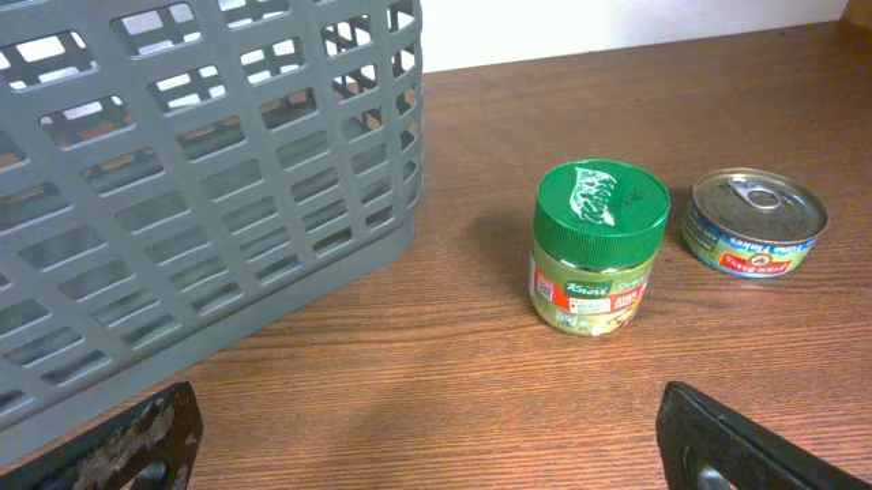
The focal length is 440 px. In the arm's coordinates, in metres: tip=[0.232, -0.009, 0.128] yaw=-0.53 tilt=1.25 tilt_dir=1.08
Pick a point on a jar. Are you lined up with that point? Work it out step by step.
Jar: pixel (601, 215)
Going straight down, the gripper lands: below the image
Gap right in the image ≈ 0.077 m
Gap up in the image ≈ 0.124 m
Image right, in the arm's axes = (cos(yaw), sin(yaw)) = (cos(-0.53), sin(-0.53)) = (0.863, -0.506)
Image up, in the arm's axes = (-sin(yaw), cos(yaw)) = (0.506, 0.863)
Move = gap right · image right + gap up · image up = 0.077 · (0.863, -0.506) + 0.124 · (0.506, 0.863) = (0.129, 0.068) m
Goal = tip + move = (0.232, -0.009) + (0.129, 0.068) = (0.361, 0.059) m
Distance to move = √(0.129² + 0.068²) = 0.146 m
Lined up (within 0.02 m)? 0.146 ≥ 0.02, so no
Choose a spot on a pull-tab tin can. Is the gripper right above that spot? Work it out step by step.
Pull-tab tin can: pixel (755, 222)
Going straight down, the gripper lands: below the image
Gap right in the image ≈ 0.191 m
Gap up in the image ≈ 0.168 m
Image right, in the arm's axes = (cos(yaw), sin(yaw)) = (cos(-0.53), sin(-0.53)) = (0.863, -0.506)
Image up, in the arm's axes = (-sin(yaw), cos(yaw)) = (0.506, 0.863)
Move = gap right · image right + gap up · image up = 0.191 · (0.863, -0.506) + 0.168 · (0.506, 0.863) = (0.250, 0.048) m
Goal = tip + move = (0.232, -0.009) + (0.250, 0.048) = (0.482, 0.039) m
Distance to move = √(0.250² + 0.048²) = 0.255 m
Lined up (within 0.02 m)? 0.255 ≥ 0.02, so no
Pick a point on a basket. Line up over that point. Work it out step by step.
Basket: pixel (210, 117)
Going straight down, the gripper lands: below the image
Gap right in the image ≈ -0.095 m
Gap up in the image ≈ 0.129 m
Image right, in the arm's axes = (cos(yaw), sin(yaw)) = (cos(-0.53), sin(-0.53)) = (0.863, -0.506)
Image up, in the arm's axes = (-sin(yaw), cos(yaw)) = (0.506, 0.863)
Move = gap right · image right + gap up · image up = -0.095 · (0.863, -0.506) + 0.129 · (0.506, 0.863) = (-0.017, 0.159) m
Goal = tip + move = (0.232, -0.009) + (-0.017, 0.159) = (0.215, 0.150) m
Distance to move = √((-0.017)² + 0.159²) = 0.160 m
Lined up before the move (within 0.02 m)? 0.160 ≥ 0.02, so no
